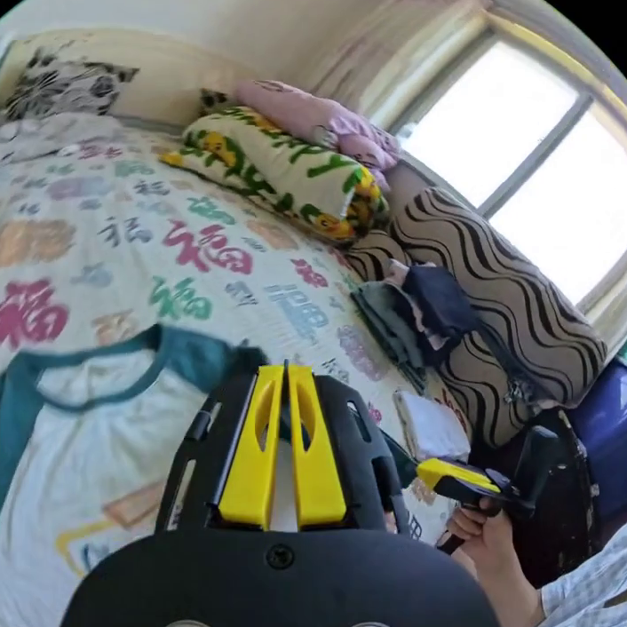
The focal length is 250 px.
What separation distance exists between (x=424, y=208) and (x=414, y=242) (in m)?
0.18

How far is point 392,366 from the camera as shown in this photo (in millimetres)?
721

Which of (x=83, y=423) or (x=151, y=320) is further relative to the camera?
(x=151, y=320)

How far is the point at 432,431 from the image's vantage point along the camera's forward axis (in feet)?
1.89

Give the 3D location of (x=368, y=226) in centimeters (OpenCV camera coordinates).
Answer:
(28.2, -44.8, 125.3)

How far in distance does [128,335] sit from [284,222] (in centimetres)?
86.2

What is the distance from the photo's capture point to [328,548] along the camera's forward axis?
0.04m

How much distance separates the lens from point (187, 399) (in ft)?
0.97

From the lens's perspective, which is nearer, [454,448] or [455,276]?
[454,448]

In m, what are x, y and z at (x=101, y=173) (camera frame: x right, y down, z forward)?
(-0.645, -0.492, 0.557)

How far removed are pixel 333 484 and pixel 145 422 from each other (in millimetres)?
285

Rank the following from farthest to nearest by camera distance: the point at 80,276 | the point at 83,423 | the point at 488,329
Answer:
the point at 488,329
the point at 80,276
the point at 83,423

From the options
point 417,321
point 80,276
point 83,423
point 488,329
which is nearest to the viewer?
point 83,423

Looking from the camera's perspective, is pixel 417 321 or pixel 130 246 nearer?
pixel 130 246

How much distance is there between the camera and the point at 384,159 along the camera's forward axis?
3.603ft

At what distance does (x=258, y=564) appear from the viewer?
0.111 ft

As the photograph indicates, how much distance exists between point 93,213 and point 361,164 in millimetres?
921

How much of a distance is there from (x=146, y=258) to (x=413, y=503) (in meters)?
0.74

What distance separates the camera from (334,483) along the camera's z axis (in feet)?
0.20

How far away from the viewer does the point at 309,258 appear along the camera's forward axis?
897 millimetres

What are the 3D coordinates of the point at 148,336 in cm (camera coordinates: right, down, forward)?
(-23.8, 2.5, 31.2)

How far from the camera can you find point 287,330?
1.721 feet

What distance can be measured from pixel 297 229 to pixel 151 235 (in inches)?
26.22
